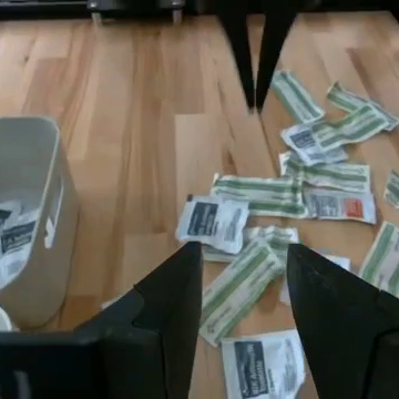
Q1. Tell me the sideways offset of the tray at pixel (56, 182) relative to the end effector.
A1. 121 millimeters left.

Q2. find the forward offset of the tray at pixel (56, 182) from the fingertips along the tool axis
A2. The tray at pixel (56, 182) is 138 millimeters ahead.

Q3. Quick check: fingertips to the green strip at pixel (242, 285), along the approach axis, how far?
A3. 139 millimeters forward.

